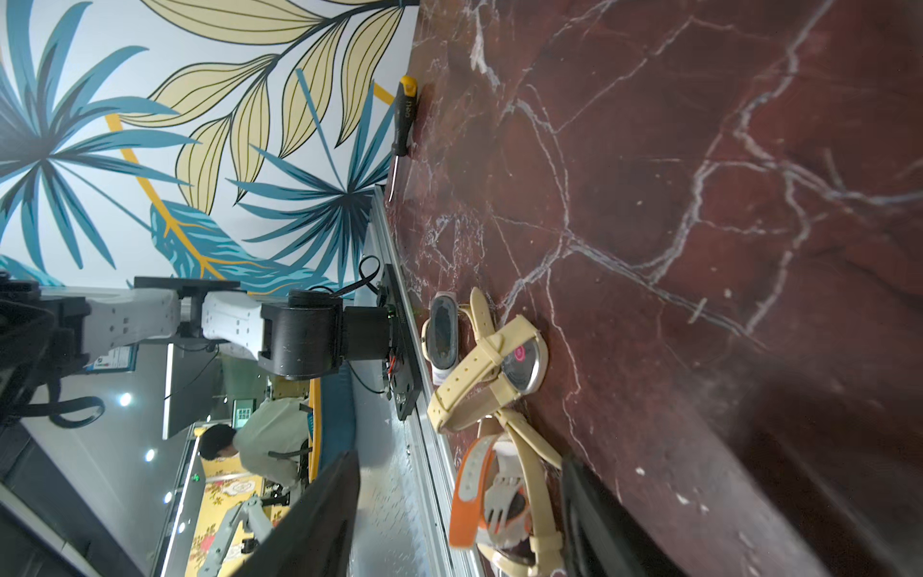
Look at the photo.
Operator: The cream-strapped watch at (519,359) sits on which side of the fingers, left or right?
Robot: right
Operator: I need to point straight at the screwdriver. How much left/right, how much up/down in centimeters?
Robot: 6 to the left, 8 up
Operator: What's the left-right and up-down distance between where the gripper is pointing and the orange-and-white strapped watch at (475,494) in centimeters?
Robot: 1 to the right, 5 down
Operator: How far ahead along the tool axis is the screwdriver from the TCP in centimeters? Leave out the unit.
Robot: 38
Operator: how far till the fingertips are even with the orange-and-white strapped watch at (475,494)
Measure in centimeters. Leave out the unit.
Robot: 2
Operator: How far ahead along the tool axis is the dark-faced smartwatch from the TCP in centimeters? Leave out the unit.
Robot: 12
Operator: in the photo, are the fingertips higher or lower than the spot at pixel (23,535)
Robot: higher
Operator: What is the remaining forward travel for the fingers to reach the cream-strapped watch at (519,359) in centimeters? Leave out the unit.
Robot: 8
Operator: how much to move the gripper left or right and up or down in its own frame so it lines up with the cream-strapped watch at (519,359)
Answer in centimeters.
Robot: 4 to the right, 3 down
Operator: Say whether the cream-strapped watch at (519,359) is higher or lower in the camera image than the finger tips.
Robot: higher
